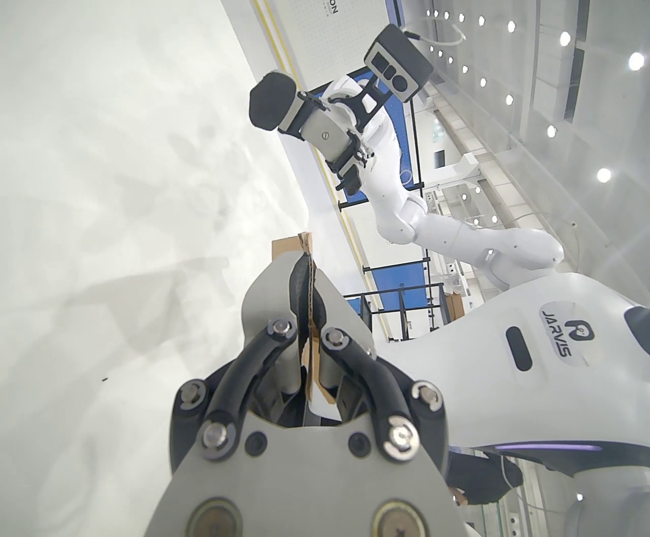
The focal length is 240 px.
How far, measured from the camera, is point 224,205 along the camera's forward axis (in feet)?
1.265

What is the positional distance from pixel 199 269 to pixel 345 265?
3.155 metres

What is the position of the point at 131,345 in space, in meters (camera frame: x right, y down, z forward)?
(-0.170, 0.068, 0.224)

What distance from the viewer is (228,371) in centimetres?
7.5

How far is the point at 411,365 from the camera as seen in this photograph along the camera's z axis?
48.5 centimetres

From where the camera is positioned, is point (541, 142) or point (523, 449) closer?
point (523, 449)

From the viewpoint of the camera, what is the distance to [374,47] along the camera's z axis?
0.762 feet

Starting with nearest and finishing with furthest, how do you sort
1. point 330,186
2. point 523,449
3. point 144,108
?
point 144,108
point 523,449
point 330,186

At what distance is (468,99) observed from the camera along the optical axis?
16.434 feet

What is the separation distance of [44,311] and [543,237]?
0.699 meters

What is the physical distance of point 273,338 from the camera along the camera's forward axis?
0.087m

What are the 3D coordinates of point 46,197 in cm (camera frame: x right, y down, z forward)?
(-20.7, -5.9, 17.4)

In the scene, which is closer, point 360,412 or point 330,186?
point 360,412

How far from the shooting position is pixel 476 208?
5.274 meters

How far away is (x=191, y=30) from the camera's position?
35.3cm

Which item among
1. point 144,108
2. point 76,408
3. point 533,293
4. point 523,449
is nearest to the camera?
point 76,408

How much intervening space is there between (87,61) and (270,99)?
0.590 ft

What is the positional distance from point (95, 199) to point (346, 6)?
9.842 ft

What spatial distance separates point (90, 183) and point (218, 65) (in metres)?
0.354

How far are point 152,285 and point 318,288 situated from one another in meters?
0.220

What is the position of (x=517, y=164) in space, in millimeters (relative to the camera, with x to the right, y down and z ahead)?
(3801, -1988, 4238)

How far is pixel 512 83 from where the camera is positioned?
3.819 meters

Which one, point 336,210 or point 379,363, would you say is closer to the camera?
point 379,363
